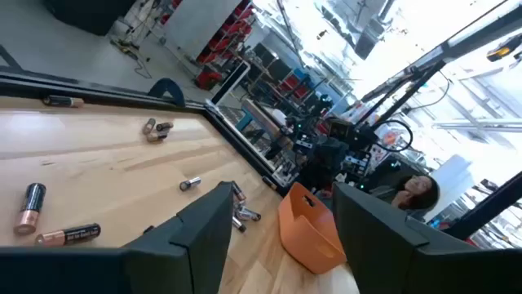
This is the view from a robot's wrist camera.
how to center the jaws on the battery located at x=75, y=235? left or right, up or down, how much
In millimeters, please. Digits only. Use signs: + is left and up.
(178, -97)

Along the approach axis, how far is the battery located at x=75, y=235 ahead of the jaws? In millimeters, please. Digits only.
96

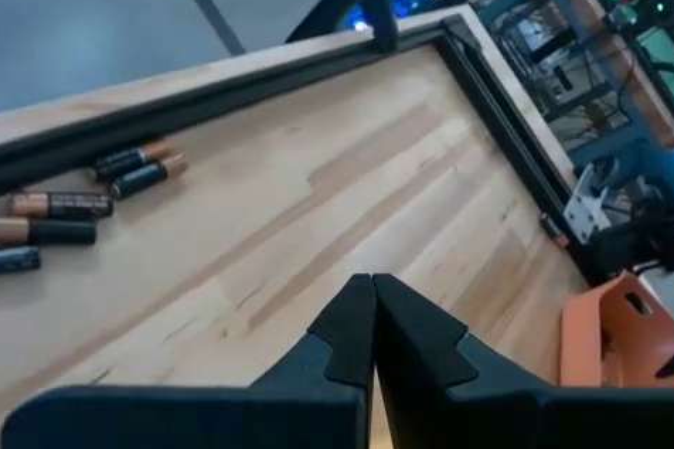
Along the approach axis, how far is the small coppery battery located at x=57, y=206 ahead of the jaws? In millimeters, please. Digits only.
132

